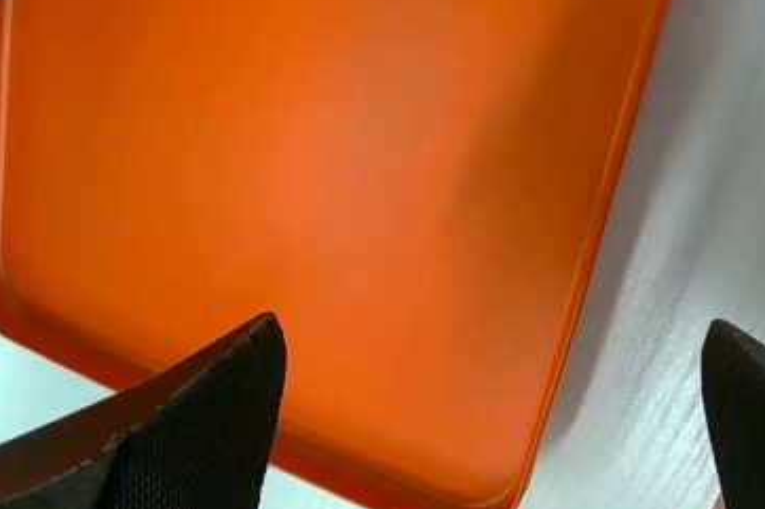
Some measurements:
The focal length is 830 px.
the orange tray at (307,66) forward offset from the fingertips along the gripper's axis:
87 mm
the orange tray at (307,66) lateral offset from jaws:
49 mm left
